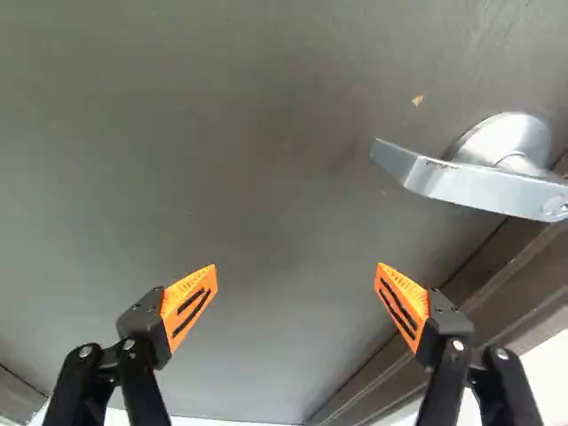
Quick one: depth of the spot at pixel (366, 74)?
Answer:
154 millimetres or so.
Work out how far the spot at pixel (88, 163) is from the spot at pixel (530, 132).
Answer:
approx 387 millimetres
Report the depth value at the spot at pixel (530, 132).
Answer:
About 165 millimetres from the camera.
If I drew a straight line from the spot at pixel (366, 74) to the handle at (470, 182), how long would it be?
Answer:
Looks like 104 millimetres.
